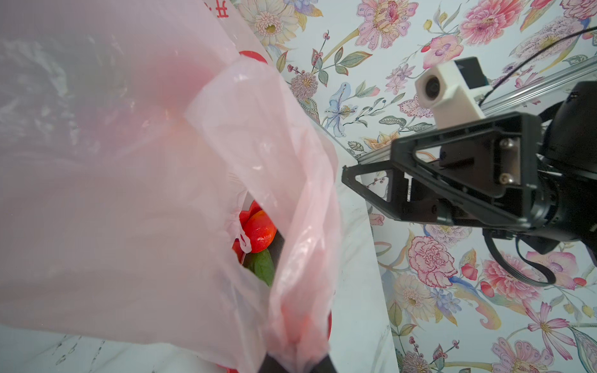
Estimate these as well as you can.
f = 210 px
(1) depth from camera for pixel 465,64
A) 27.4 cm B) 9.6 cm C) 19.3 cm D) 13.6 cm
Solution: C) 19.3 cm
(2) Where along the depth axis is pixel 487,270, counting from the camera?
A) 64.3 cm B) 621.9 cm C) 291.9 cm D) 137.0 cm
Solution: A) 64.3 cm
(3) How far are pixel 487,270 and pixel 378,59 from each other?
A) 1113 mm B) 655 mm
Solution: B) 655 mm
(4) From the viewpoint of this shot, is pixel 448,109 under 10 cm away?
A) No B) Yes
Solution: A) No
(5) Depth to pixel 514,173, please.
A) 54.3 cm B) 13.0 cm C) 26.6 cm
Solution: B) 13.0 cm
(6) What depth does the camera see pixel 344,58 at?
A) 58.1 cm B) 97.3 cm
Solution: A) 58.1 cm
